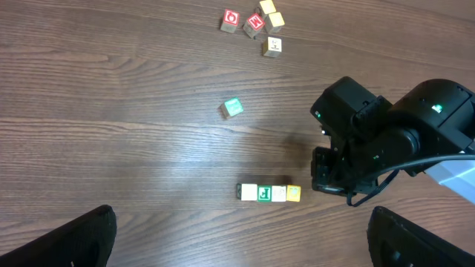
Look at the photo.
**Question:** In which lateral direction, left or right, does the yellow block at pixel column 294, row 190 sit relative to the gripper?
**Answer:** From the hand's current position, the yellow block at pixel column 294, row 190 is to the right.

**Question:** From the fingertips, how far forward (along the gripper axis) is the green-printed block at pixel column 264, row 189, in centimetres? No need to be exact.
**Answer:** Along the gripper's pointing direction, the green-printed block at pixel column 264, row 189 lies ahead of the fingertips by 29 cm.

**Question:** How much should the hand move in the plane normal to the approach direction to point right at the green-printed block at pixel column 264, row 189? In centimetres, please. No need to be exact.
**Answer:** The in-plane displacement from the gripper axis to the green-printed block at pixel column 264, row 189 amounts to 5 cm to the right and 22 cm down.

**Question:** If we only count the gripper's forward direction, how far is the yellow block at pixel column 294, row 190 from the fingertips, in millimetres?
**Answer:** The approach depth from the fingertips to the yellow block at pixel column 294, row 190 is about 307 mm.

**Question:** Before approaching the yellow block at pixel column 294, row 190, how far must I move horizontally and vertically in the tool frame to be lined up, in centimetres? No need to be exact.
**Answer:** To center the yellow block at pixel column 294, row 190 on the tool axis, the gripper moves 11 cm to the right and 24 cm down.

